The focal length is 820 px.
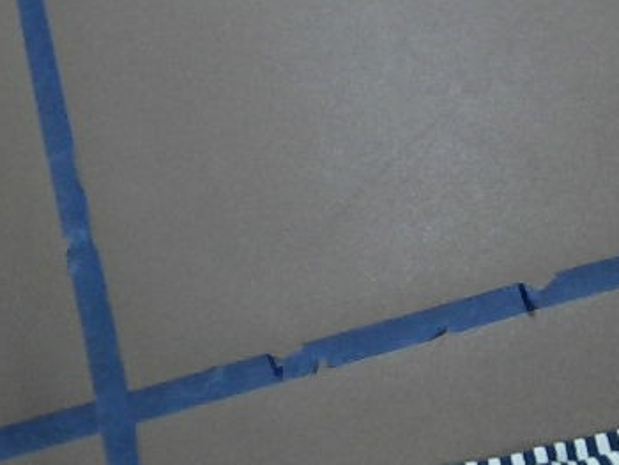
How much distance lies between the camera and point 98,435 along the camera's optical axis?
0.756 feet

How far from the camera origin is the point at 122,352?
243 mm

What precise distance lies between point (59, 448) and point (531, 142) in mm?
177

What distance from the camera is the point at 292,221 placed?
0.263 m

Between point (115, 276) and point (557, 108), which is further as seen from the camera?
point (557, 108)

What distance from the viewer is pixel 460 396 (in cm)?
23.2

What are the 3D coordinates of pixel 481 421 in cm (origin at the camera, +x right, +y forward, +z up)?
(4.9, 22.9, -5.3)

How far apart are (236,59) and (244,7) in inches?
0.96

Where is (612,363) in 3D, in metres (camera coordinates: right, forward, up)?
(0.088, 0.236, -0.038)

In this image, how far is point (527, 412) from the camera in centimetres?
22.9

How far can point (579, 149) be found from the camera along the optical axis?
0.895 feet

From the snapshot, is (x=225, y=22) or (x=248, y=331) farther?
(x=225, y=22)

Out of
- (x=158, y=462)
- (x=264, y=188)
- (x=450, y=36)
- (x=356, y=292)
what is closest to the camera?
(x=158, y=462)

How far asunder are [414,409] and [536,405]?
3.5cm

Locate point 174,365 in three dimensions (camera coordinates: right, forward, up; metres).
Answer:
(-0.040, 0.240, -0.039)

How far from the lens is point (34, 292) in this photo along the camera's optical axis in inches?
9.99

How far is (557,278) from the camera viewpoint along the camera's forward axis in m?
0.250

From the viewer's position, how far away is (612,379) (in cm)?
23.4

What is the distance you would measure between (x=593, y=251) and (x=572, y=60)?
2.96 inches

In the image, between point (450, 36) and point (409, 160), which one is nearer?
point (409, 160)

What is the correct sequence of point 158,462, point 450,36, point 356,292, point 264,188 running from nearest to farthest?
point 158,462, point 356,292, point 264,188, point 450,36

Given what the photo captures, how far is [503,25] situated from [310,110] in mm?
77

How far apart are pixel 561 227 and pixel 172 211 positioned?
124mm
